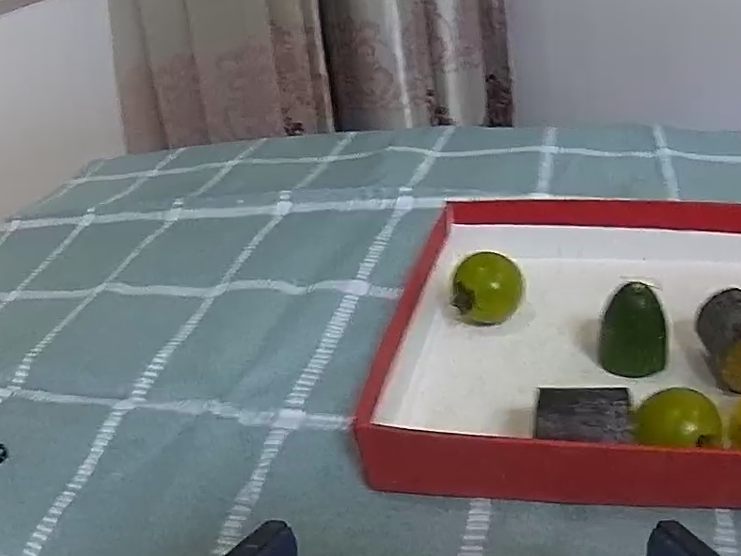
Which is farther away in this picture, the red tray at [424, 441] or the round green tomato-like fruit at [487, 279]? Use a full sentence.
Looking at the red tray at [424, 441] and the round green tomato-like fruit at [487, 279], the one further back is the round green tomato-like fruit.
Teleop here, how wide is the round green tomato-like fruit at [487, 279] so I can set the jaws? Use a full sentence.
The physical width of the round green tomato-like fruit at [487, 279] comes out to 1.4in.
